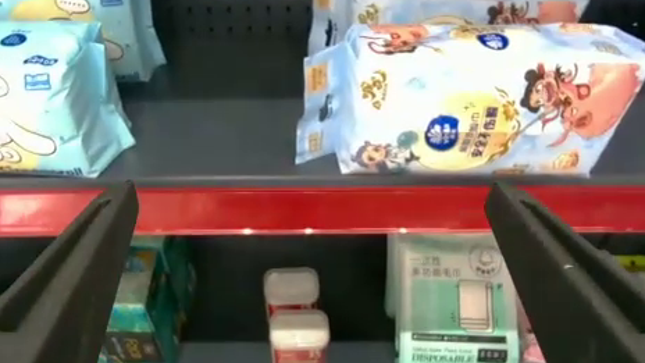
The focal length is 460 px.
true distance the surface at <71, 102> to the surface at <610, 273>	35 cm
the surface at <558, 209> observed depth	40 cm
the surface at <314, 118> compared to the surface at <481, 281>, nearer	the surface at <314, 118>
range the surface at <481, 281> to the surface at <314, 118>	46 cm
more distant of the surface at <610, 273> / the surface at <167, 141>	the surface at <167, 141>
